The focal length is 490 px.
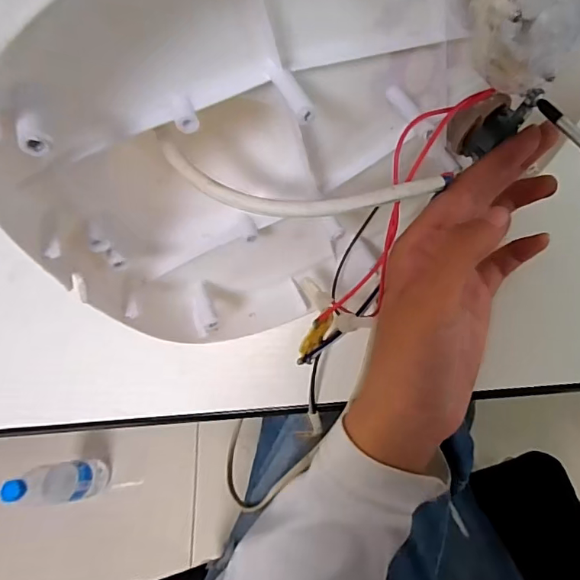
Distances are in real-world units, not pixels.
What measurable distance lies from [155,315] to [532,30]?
0.620 feet

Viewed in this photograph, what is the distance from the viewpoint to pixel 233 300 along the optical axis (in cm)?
25.8

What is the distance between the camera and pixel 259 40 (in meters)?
0.149

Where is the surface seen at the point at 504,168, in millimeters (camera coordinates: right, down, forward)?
(101, -57, 210)

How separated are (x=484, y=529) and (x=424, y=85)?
0.407m

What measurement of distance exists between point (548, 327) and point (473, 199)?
0.101 m

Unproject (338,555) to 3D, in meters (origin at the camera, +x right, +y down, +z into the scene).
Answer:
(0.024, 0.114, 0.224)

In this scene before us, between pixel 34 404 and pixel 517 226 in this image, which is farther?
pixel 34 404

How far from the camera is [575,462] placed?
959 millimetres

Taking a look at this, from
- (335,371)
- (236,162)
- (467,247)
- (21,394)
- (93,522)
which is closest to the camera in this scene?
(467,247)

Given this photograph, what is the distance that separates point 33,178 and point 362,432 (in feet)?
0.508

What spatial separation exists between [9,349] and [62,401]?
17.0 cm

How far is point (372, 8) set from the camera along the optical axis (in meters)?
0.158

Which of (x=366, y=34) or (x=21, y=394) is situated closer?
(x=366, y=34)

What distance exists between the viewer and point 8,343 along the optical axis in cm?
107.4

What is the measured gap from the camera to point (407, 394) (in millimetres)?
195

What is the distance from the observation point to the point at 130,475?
134.3 centimetres

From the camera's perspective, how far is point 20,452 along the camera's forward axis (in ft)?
4.515

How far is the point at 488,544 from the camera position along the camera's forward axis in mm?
426

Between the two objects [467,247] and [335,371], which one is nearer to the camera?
[467,247]

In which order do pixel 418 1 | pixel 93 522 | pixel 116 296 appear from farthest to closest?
pixel 93 522, pixel 116 296, pixel 418 1

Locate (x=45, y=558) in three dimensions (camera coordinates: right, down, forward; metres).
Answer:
(-0.572, 0.640, 1.377)
